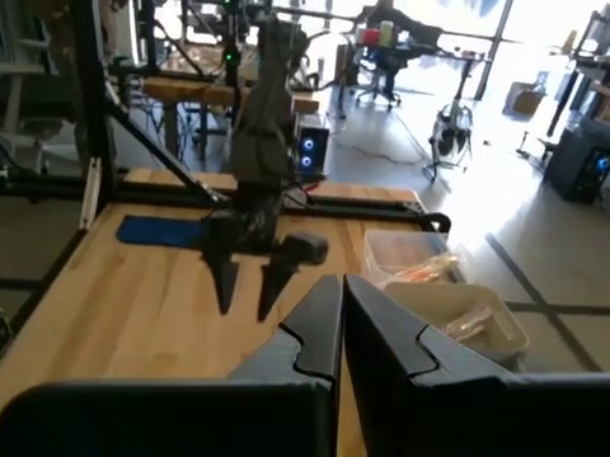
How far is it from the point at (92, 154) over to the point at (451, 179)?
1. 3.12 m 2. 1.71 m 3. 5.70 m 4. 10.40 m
1.
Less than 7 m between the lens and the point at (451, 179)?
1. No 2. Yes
2.
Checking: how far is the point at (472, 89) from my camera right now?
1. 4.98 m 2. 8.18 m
1.
